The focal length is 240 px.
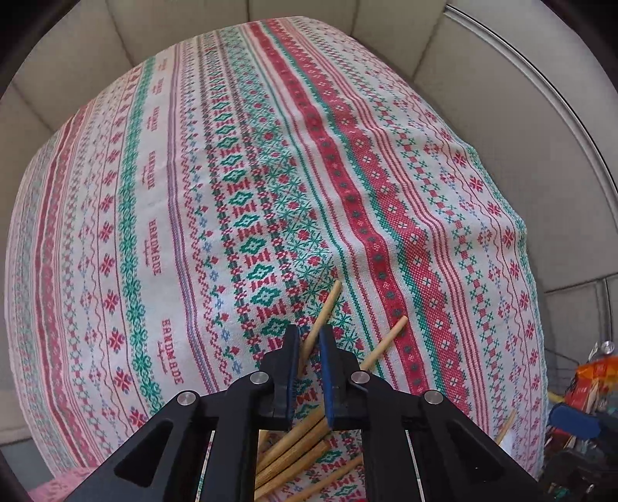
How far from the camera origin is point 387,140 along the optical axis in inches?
6.48

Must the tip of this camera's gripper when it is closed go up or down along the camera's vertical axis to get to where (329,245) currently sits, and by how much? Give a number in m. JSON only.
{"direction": "up", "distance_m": 0.050}

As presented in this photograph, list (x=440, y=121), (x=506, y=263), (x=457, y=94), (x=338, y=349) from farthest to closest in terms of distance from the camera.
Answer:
(x=457, y=94) → (x=440, y=121) → (x=506, y=263) → (x=338, y=349)

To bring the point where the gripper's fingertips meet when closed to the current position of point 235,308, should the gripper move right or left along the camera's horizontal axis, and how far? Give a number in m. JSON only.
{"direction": "left", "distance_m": 0.042}

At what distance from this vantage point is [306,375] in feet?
0.41

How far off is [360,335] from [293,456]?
8.6cm

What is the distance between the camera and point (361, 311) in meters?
0.13

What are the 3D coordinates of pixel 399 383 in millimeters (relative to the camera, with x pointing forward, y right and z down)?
(127, 55, 69)

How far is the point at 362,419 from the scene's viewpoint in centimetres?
6.4

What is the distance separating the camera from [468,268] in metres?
0.14

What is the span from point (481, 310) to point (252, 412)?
0.16 metres

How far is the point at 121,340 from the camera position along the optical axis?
0.12m

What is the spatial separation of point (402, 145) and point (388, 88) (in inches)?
3.40

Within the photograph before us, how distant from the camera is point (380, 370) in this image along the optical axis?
12.8 cm

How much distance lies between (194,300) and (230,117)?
0.494 feet

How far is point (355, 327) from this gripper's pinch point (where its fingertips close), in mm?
26

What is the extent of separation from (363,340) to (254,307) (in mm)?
64

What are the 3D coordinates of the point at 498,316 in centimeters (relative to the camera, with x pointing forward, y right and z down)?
(14.0, 14.5, 3.4)

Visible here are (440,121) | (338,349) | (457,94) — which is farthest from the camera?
(457,94)

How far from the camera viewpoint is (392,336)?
0.430 ft

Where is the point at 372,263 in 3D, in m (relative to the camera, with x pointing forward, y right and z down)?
(0.137, 0.037, -0.004)

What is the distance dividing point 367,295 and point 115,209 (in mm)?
202

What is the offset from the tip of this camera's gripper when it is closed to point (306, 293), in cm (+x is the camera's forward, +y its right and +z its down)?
(0.0, -0.2, -2.3)

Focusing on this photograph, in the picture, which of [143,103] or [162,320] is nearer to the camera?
[162,320]

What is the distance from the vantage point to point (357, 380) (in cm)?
7.6

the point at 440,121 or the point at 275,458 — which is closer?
the point at 275,458
